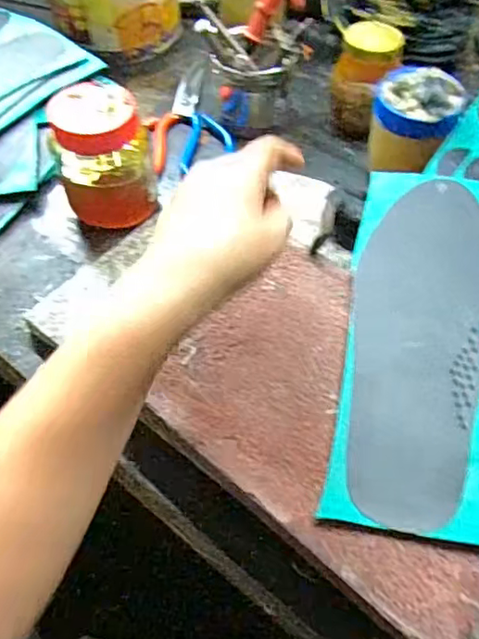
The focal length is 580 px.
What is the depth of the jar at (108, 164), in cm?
49.8
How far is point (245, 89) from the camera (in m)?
0.563
